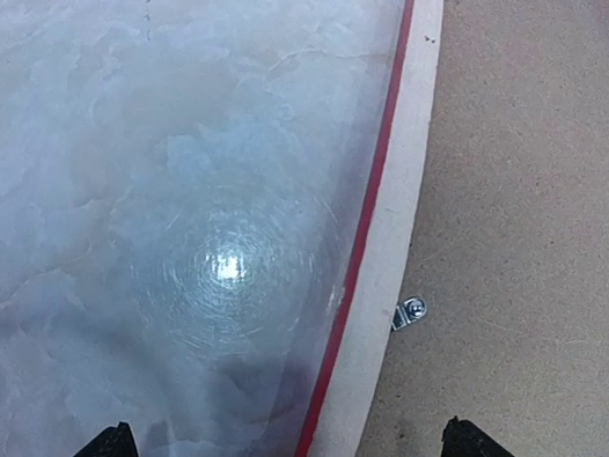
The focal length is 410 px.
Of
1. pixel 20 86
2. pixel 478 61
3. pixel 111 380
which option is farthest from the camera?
pixel 478 61

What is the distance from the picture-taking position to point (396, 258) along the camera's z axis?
5.49 inches

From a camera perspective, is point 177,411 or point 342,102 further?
point 342,102

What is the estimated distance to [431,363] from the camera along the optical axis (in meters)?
0.143

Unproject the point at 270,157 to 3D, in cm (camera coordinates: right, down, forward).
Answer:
(-1.3, -2.8, 16.1)

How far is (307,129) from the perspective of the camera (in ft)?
0.548

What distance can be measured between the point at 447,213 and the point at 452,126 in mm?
41

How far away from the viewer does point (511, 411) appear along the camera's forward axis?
141 millimetres

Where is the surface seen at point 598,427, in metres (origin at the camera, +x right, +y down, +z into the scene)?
(0.141, 0.091, 0.143)

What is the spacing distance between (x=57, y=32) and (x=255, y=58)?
4.11 inches

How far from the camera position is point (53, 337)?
13.0 cm

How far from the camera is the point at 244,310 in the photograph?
144mm

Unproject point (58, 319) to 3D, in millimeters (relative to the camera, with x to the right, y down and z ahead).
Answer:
(-93, 34, 132)

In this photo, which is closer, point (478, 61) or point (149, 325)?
point (149, 325)

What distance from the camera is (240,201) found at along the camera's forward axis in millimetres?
155

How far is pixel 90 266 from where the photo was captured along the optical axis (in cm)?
14.0

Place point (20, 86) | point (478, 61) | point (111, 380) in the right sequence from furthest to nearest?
point (478, 61) > point (20, 86) > point (111, 380)

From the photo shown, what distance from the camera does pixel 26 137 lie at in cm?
14.8

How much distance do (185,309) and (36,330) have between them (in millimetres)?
61

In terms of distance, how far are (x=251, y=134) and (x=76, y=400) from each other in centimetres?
12.5

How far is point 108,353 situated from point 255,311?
0.057m

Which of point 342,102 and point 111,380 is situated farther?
point 342,102

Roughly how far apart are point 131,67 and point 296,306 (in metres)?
0.127
